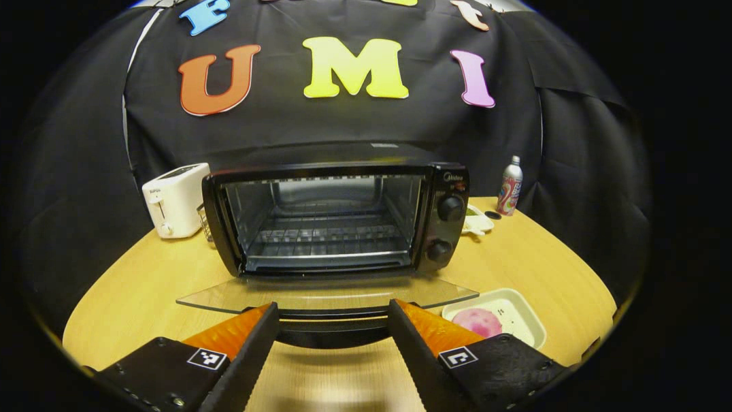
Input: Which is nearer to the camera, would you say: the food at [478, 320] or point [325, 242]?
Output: The food at [478, 320]
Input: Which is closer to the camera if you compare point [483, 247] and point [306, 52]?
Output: Point [483, 247]
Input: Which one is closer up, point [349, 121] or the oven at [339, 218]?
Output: The oven at [339, 218]
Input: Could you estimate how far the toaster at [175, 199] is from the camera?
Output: Around 12.6 in
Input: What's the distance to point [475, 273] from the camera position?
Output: Around 12.2 in
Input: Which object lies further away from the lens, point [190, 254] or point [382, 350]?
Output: Point [190, 254]
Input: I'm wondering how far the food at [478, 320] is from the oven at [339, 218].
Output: Around 12.6 in
